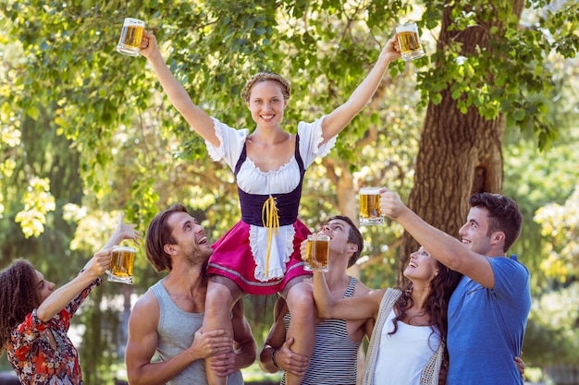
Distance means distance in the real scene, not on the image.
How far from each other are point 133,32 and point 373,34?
3089 millimetres

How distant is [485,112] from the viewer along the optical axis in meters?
5.85

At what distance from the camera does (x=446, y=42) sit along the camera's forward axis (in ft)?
21.2

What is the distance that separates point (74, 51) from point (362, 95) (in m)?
3.69

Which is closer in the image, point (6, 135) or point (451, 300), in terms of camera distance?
point (451, 300)

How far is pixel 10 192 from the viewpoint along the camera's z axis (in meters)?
12.6

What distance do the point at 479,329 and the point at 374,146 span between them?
8.45 metres

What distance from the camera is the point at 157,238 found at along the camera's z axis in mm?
3861

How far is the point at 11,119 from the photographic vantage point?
319 inches

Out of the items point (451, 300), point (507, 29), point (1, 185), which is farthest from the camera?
point (1, 185)

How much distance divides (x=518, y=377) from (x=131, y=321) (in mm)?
1729

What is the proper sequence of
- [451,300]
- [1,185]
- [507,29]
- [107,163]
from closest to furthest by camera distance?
[451,300] < [507,29] < [107,163] < [1,185]

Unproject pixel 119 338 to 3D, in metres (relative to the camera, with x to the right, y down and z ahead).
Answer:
(-3.17, 2.73, 15.24)

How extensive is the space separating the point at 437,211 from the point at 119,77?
2.81 meters

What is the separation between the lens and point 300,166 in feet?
12.6

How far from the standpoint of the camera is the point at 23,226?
322 inches

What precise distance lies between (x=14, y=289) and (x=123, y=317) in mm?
12325

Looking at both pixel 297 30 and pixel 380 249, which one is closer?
pixel 297 30

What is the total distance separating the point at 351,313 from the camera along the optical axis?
3816mm

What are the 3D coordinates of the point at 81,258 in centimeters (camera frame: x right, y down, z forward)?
(-371, 117, 1458)

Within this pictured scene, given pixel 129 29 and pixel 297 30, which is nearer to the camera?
pixel 129 29

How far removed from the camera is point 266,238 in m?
3.78

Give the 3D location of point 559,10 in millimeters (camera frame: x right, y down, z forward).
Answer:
(2053, -1387, 6211)
